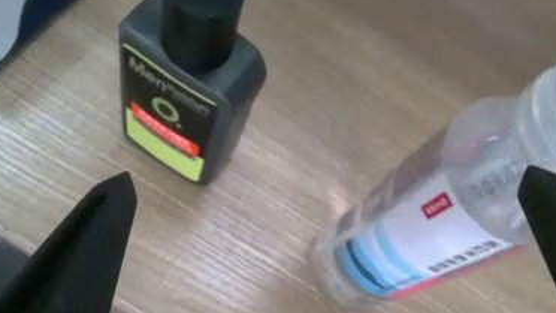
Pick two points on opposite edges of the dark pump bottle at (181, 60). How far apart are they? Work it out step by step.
Physical size ≈ 6.8 cm
Edge pixels: (119, 35), (258, 91)
Size in the image = √((258 - 119)² + (91 - 35)²) = 150 px
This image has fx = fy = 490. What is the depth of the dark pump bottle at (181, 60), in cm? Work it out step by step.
Depth = focal length · physical size / size in the image = 490 · 6.8 / 150 = 22.2 cm
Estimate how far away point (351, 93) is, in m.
0.369
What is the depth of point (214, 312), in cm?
28.8
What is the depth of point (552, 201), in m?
0.109
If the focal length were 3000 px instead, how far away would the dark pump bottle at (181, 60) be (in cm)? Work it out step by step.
Depth = focal length · physical size / size in the image = 3000 · 6.8 / 150 = 136.0 cm
